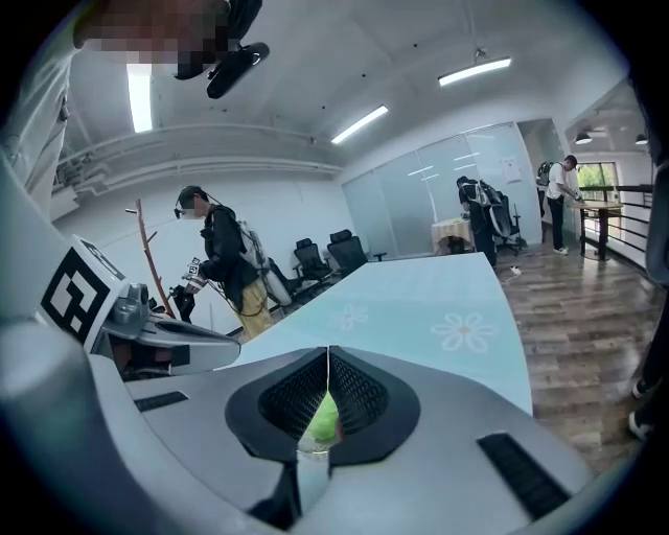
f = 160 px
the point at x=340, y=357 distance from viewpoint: 3.6 inches
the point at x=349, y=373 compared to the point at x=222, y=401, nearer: the point at x=222, y=401
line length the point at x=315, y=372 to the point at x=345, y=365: 0.8 inches
